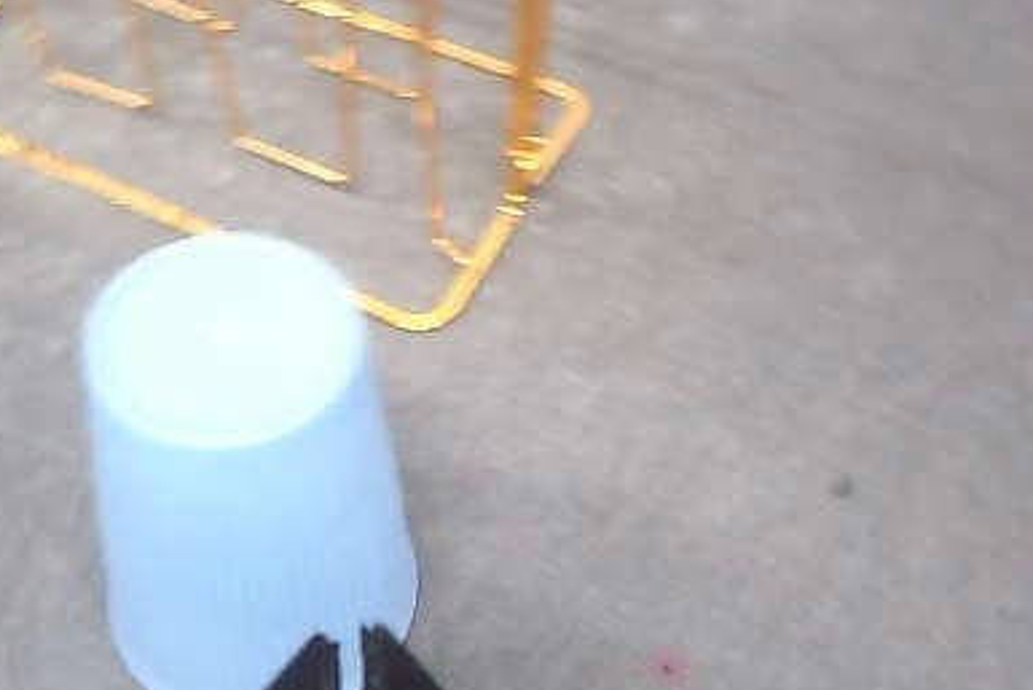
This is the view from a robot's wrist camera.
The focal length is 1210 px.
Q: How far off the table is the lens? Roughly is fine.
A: 30 centimetres
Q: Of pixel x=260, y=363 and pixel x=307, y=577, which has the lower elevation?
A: pixel x=307, y=577
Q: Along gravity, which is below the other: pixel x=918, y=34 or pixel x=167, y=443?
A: pixel x=918, y=34
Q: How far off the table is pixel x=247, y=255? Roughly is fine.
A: 11 centimetres
